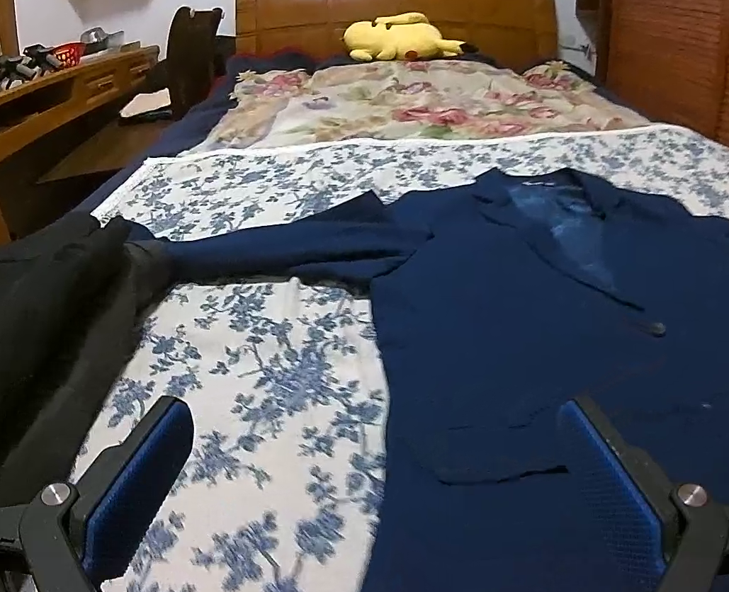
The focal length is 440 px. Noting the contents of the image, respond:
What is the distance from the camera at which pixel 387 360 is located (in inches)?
12.10

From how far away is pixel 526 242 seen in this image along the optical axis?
0.436 meters

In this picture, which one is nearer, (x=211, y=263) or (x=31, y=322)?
(x=31, y=322)

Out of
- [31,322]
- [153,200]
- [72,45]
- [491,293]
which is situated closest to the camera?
[31,322]

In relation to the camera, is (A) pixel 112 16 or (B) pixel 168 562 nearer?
(B) pixel 168 562

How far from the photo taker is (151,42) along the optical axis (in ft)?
5.199

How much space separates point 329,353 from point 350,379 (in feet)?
0.108

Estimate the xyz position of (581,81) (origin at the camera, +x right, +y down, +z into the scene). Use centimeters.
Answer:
(80.3, -78.8, 133.1)

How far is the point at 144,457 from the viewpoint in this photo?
0.083 metres

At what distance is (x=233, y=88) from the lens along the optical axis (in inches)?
50.19

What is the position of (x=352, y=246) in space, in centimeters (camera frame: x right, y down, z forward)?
(-1.1, -4.5, 40.0)

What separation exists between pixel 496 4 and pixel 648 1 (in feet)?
2.248

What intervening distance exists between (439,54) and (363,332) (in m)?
1.472

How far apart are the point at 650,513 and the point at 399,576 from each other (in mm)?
135

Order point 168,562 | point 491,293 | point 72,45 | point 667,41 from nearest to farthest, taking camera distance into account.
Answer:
1. point 168,562
2. point 491,293
3. point 667,41
4. point 72,45

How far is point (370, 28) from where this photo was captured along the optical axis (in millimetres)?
1425

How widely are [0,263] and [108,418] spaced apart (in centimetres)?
17.2

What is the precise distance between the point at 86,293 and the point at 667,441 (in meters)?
0.406

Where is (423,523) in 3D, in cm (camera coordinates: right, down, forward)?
(2.7, 10.8, 18.6)

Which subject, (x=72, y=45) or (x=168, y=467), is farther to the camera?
(x=72, y=45)

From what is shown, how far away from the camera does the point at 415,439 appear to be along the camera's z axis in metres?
0.237

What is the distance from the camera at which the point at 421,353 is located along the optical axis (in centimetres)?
30.8

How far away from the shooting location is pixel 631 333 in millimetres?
302
